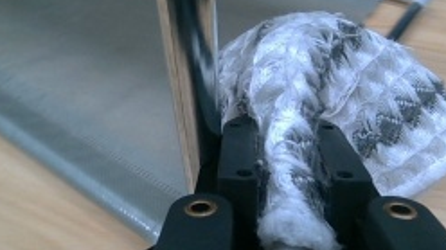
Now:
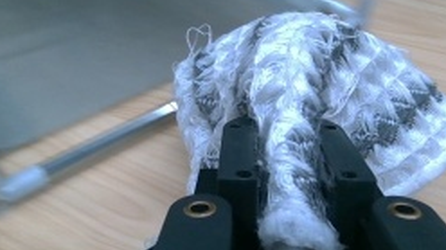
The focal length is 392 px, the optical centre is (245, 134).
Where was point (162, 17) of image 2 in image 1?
[99, 27]
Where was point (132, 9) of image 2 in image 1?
[67, 21]
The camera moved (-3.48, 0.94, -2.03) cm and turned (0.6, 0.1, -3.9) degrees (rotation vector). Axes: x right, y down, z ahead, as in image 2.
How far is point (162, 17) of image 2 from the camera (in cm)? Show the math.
Match in image 1: (99, 27)
Lens distortion: small
Without the rotation = (99, 27) rotated by (-0.6, -0.1, 3.9) degrees = (106, 22)
Shift in x = 106 - 162 = -56 px
Pixels from centre = 106 - 245 = -139 px
Depth = (focal length * move right - pixels from centre * move ahead) / shift = (392 * (-3.48) - (-139) * (-2.03)) / (-56) = (-1364.16 - 282.17) / (-56) = -1646.33 / (-56) = 29.4 cm
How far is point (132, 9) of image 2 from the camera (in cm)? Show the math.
Match in image 1: (67, 21)
Lens distortion: small
Without the rotation = (67, 21) rotated by (-0.6, -0.1, 3.9) degrees = (75, 14)
Shift in x = 75 - 132 = -57 px
Pixels from centre = 75 - 245 = -170 px
Depth = (focal length * move right - pixels from centre * move ahead) / shift = (392 * (-3.48) - (-170) * (-2.03)) / (-57) = (-1364.16 - 345.1) / (-57) = -1709.26 / (-57) = 30.0 cm
